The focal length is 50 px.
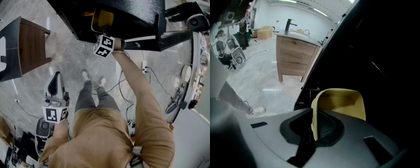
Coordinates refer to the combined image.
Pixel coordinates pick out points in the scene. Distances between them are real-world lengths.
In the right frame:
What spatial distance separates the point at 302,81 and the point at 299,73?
282mm

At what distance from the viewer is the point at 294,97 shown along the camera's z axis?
32.49 inches

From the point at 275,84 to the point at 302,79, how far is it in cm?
53.3

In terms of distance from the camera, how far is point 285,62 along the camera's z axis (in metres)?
0.571

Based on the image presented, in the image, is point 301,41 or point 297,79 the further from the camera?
point 297,79

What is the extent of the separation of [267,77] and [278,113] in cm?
70.5

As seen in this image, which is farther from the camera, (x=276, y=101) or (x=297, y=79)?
(x=297, y=79)

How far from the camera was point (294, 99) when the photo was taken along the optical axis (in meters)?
0.807

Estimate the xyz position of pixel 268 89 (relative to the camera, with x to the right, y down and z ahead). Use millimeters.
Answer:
(-779, 93, 695)

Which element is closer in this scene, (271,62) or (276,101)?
(276,101)

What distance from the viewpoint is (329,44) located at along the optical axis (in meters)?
0.130

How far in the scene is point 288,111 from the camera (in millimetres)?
669

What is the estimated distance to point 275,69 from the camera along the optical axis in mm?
950

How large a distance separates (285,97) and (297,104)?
283 mm

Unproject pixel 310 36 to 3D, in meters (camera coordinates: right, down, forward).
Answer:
(-0.076, -0.848, 0.718)

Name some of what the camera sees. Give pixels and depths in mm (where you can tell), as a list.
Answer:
- wooden cabinet (295,58): 565 mm
- container (342,105)
- black fridge (383,47)

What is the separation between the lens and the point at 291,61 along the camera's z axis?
591 millimetres

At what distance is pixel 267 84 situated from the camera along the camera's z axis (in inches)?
28.17
